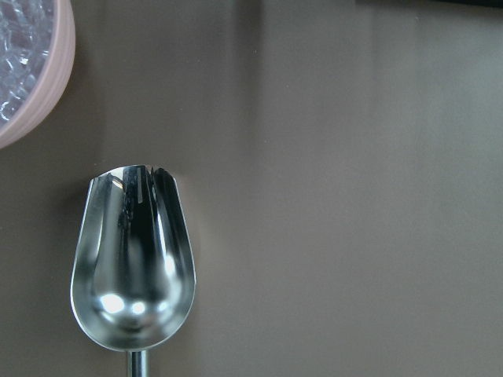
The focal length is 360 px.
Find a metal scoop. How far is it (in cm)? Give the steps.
Pixel: (134, 278)
Endpoints: (123, 350), (151, 166)
Size in pixels = √((151 - 123)² + (350 - 166)²) = 186 px
Actual size ≈ 15.0 cm
Depth = focal length × actual size / size in pixels = 360 × 15.0 / 186 = 29.0 cm
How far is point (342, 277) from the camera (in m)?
0.336
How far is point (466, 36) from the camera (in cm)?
33.5
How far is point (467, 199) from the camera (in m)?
0.341
